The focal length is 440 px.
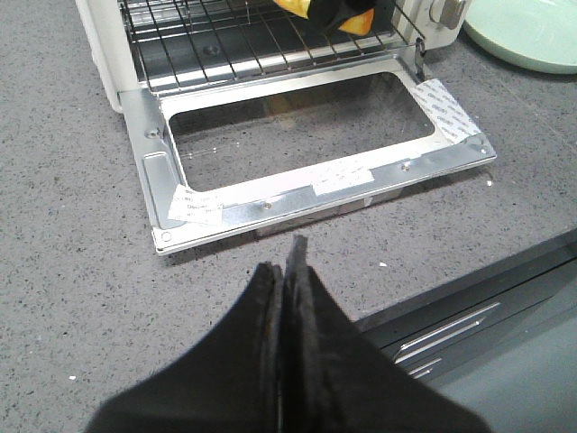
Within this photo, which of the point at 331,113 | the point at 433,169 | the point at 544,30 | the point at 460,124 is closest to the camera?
the point at 433,169

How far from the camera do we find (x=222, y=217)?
0.319 metres

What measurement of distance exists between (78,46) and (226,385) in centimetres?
51.7

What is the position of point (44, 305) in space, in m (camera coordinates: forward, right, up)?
(0.309, -0.169, -0.075)

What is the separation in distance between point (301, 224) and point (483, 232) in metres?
0.150

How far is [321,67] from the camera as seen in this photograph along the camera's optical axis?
0.424m

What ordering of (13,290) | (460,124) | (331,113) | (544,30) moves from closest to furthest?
(13,290)
(460,124)
(331,113)
(544,30)

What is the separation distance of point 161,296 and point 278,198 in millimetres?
109

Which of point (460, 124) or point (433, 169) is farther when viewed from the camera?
point (460, 124)

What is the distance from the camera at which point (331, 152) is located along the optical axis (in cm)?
41.2

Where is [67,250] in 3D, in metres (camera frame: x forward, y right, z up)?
(0.336, -0.167, -0.041)

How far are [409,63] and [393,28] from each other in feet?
0.141

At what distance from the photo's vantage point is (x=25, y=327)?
0.982 ft

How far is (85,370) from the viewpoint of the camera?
0.933ft

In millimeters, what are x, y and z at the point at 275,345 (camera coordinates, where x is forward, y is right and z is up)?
(95, -3, -32)

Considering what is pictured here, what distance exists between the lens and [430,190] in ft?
1.278

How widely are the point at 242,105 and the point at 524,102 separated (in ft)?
0.969

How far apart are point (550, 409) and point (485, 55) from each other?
83.8 cm

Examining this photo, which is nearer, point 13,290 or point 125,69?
point 13,290

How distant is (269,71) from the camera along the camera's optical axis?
0.414 metres

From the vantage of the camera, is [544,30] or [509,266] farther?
[544,30]

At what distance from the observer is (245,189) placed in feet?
1.101

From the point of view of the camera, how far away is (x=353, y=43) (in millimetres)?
445
